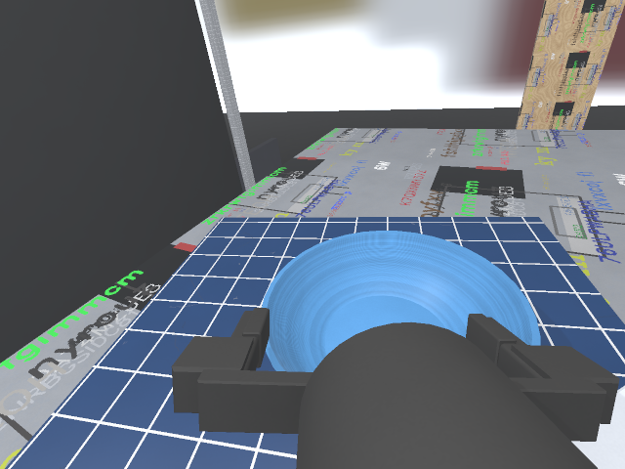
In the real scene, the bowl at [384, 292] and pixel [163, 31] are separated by 62.9 cm, point to point.
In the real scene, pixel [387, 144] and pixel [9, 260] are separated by 55.9 cm, point to point.
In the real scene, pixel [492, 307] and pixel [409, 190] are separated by 20.3 cm, point to point.
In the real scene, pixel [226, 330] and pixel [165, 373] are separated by 4.1 cm, point to point.
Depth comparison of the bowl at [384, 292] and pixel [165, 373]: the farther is the bowl at [384, 292].
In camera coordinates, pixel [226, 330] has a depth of 20.3 cm.
